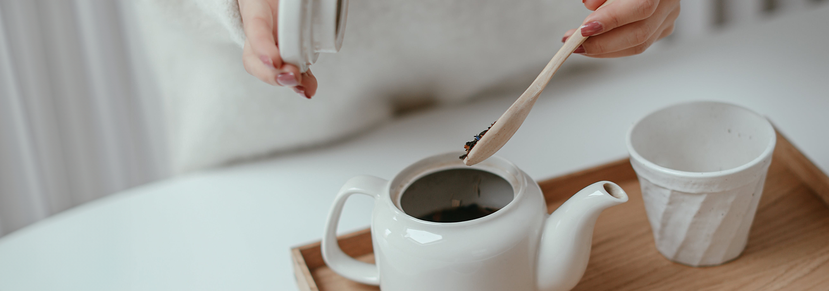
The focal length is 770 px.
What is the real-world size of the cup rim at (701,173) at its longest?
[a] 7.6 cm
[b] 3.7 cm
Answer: a
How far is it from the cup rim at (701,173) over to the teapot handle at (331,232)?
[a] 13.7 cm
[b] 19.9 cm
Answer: b
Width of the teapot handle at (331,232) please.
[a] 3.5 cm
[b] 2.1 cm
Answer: a
